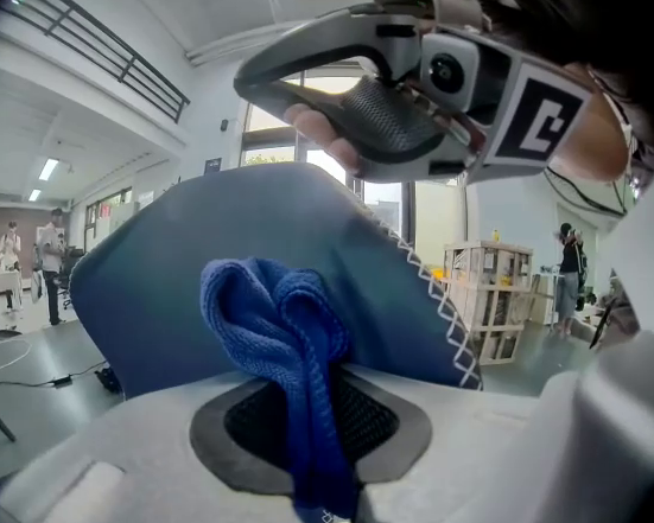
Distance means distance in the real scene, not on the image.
point-to-point distance the spot at pixel (388, 202)–the spot at pixel (469, 304): 1.79 meters
camera depth of the spot at pixel (469, 304): 1.10 meters
the spot at pixel (245, 122) distance from the spot at pixel (197, 144): 0.85 meters
